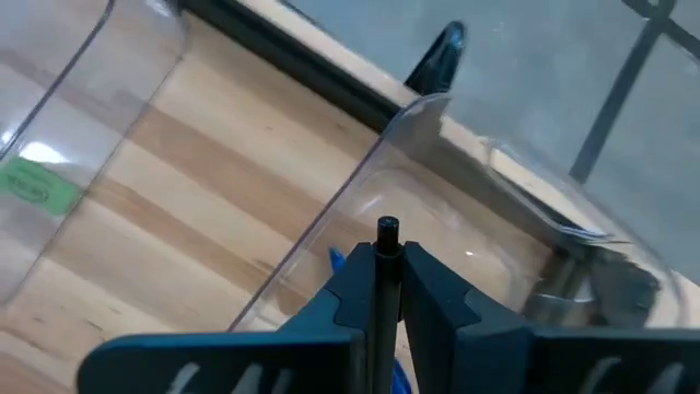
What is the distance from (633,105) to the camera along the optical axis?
1227mm

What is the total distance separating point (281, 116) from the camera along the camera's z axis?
25.3 cm

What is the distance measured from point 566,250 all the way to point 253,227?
0.771 feet

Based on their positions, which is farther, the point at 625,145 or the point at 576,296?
the point at 625,145

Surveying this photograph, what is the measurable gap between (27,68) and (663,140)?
5.404 ft

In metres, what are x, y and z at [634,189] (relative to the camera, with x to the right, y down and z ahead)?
(0.951, -0.025, 1.198)

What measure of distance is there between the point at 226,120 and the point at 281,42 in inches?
2.58

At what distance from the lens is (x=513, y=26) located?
116.8 centimetres

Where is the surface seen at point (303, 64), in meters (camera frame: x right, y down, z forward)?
(-0.036, -0.091, 0.240)

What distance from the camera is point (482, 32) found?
1145mm

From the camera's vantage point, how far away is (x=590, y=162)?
1175 mm

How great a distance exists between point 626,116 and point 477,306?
4.918ft

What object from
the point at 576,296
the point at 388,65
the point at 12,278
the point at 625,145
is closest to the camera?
the point at 12,278

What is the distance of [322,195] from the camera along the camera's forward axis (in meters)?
0.25

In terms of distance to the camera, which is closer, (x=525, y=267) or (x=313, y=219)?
(x=313, y=219)

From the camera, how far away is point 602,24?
123.4cm

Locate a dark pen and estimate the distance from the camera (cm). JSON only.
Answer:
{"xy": [385, 286], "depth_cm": 9.8}

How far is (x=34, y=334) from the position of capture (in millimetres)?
215
